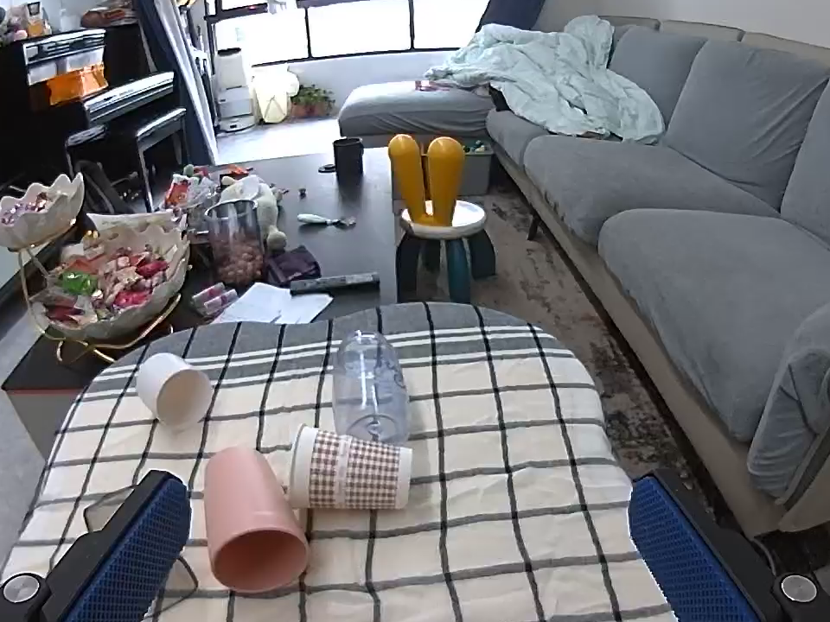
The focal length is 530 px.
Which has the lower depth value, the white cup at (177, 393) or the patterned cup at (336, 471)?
Out of the white cup at (177, 393) and the patterned cup at (336, 471), closest to the camera is the patterned cup.
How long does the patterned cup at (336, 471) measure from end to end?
The real-world length of the patterned cup at (336, 471) comes to approximately 0.094 m.
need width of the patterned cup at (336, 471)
A grasp on the patterned cup at (336, 471) requires a jaw opening of about 0.057 m.
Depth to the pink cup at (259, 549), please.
Measured from the camera, the pink cup at (259, 549) is 0.370 m away.
